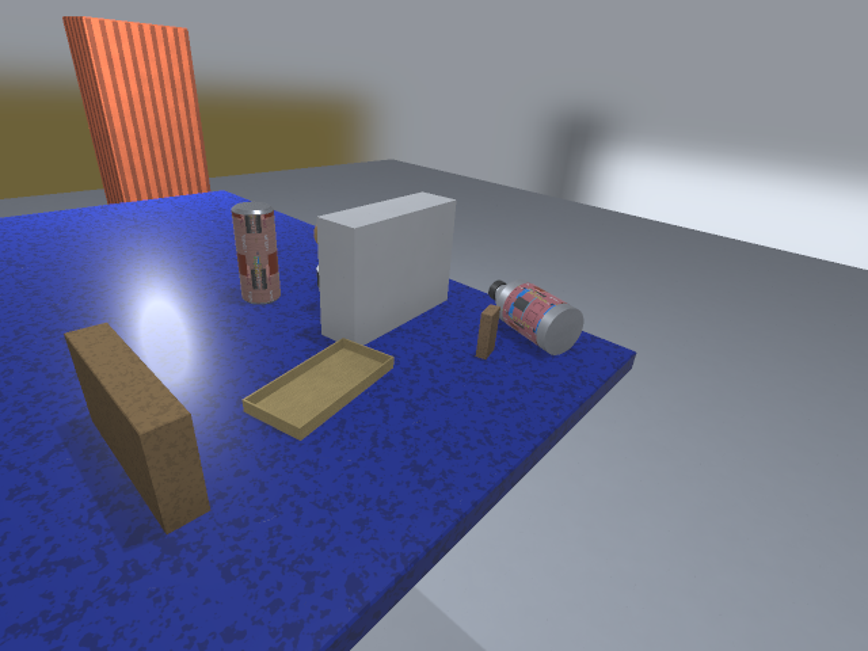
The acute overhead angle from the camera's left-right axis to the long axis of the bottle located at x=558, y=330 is 59 degrees.
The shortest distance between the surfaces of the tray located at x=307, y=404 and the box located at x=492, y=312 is 0.10m.
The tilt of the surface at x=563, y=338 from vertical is 0 degrees.
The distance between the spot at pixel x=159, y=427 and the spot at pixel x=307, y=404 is 0.18m.
